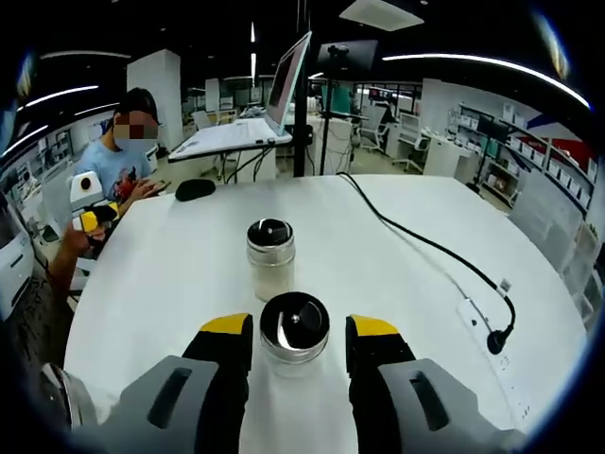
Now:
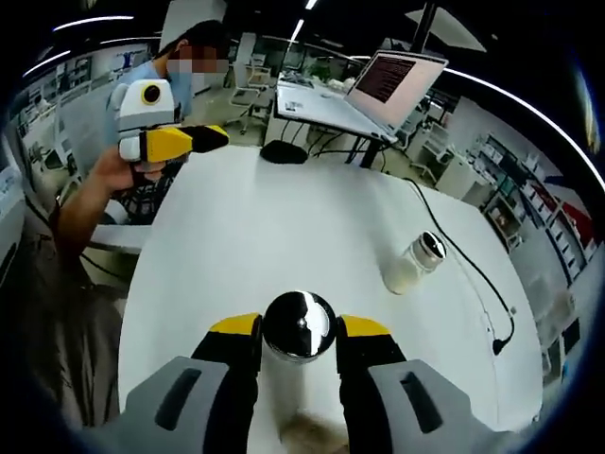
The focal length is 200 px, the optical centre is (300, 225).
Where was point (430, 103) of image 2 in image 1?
[398, 97]
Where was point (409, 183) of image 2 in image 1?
[343, 177]
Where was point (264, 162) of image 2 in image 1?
[178, 203]
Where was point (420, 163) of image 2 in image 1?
[401, 157]
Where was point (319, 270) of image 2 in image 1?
[186, 285]
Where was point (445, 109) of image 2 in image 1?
[414, 97]
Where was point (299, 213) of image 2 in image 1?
[187, 239]
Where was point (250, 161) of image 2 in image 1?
[165, 206]
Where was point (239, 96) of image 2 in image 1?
hidden
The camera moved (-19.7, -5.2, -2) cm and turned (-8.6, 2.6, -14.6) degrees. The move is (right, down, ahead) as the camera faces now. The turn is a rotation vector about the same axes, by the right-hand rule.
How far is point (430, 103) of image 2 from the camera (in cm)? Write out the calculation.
Match in image 1: (398, 97)
Lens distortion: too large to triangulate
Depth by eye: about 370.3 cm
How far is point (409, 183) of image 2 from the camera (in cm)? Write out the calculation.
Match in image 1: (343, 177)
Lens distortion: too large to triangulate
Depth by eye: about 53.9 cm
